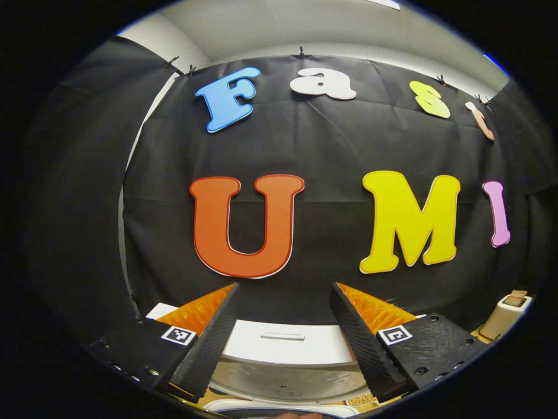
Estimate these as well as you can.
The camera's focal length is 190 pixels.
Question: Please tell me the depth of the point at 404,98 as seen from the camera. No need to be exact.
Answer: Approximately 0.41 meters.

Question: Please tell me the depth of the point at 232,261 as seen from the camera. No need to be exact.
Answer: Approximately 0.42 meters.

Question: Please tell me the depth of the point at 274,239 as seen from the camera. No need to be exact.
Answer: Approximately 0.42 meters.

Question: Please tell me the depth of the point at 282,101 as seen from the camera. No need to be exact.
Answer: Approximately 0.47 meters.

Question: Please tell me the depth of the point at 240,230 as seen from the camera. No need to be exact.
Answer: Approximately 0.43 meters.

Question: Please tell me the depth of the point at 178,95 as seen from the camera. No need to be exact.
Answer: Approximately 0.53 meters.

